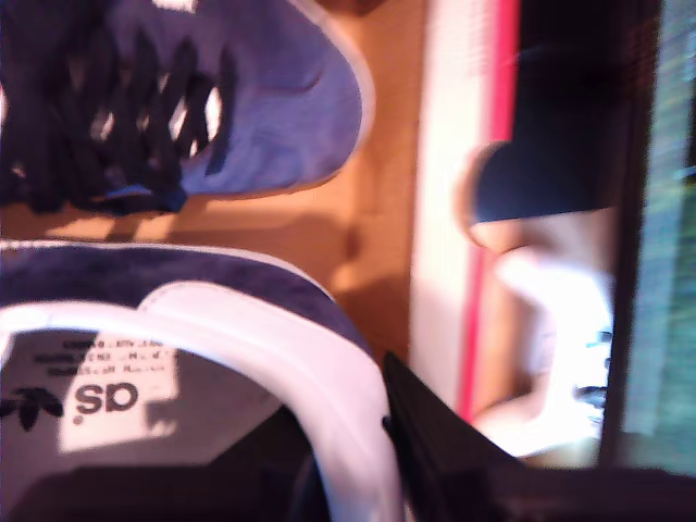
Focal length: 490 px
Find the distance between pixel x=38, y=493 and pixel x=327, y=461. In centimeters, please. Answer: Roughly 4.4 centimeters.
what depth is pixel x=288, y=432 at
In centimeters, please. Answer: Its depth is about 8.9 centimeters.
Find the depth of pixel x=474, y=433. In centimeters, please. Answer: Somewhere near 8.9 centimeters.
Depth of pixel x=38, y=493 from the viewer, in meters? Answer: Somewhere near 0.054 meters.
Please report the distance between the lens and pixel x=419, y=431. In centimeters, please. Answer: Roughly 9.0 centimeters from the viewpoint.
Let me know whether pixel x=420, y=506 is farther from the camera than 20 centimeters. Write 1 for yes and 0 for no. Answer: 0
